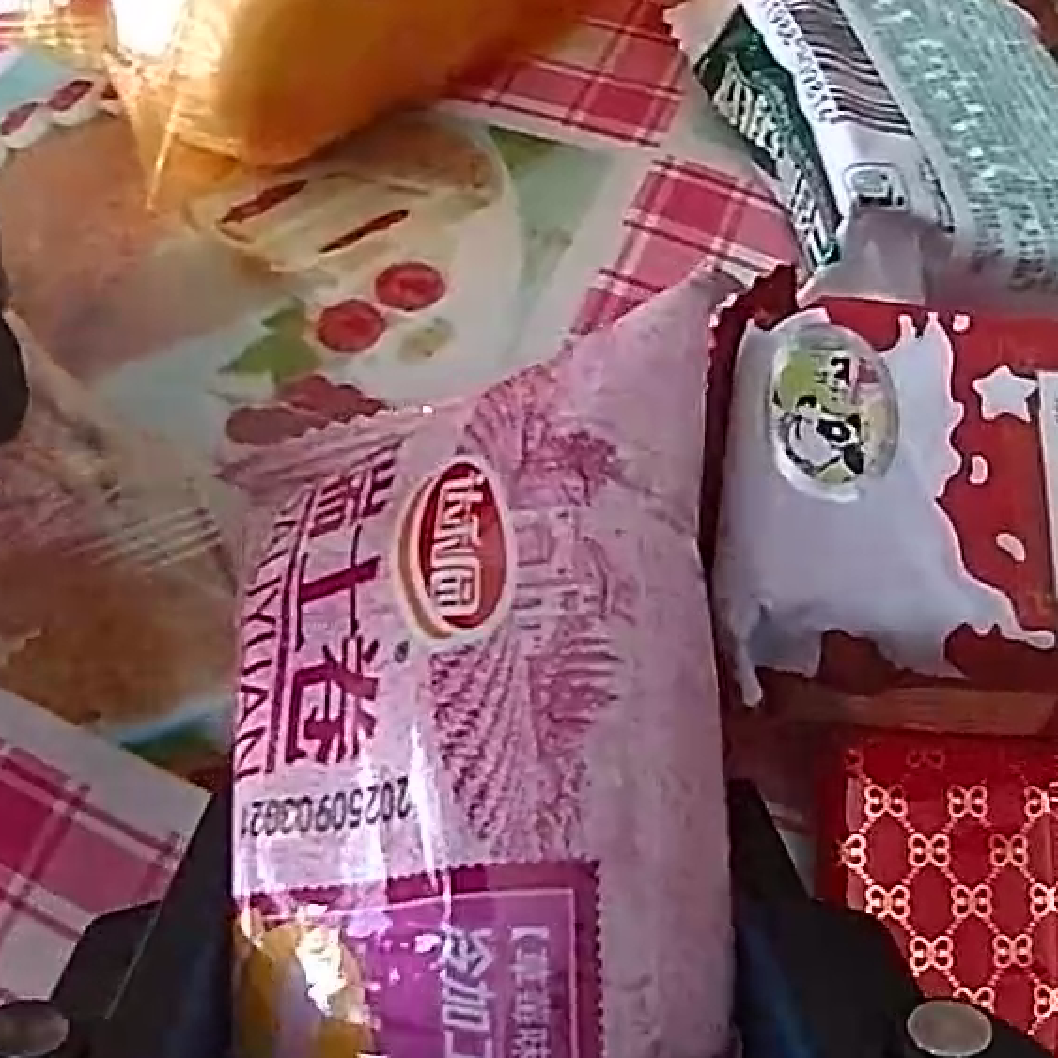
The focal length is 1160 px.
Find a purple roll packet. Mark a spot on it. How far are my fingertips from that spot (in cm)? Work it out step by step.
Where the fingertips would meet: pixel (482, 828), depth: about 12.9 cm
Purple roll packet: pixel (474, 615), depth: about 9.4 cm
Ahead = object depth - fingertip depth = 9.4 - 12.9 = -3.5 cm
Right of the fingertips: about -0.1 cm
Down from the fingertips: about -2.8 cm
Distance = sqrt(ahead^2 + right^2 + down^2) = sqrt((-3.5)^2 + (-0.1)^2 + (-2.8)^2) = 4.5 cm
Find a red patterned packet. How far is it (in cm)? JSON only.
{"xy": [1047, 916], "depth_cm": 11.0}
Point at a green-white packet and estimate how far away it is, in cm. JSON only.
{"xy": [925, 108], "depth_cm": 14.8}
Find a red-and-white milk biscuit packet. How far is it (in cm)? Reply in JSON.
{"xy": [1038, 521], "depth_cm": 10.7}
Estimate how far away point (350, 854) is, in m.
0.088
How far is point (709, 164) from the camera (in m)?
0.180
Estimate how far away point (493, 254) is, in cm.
17.0
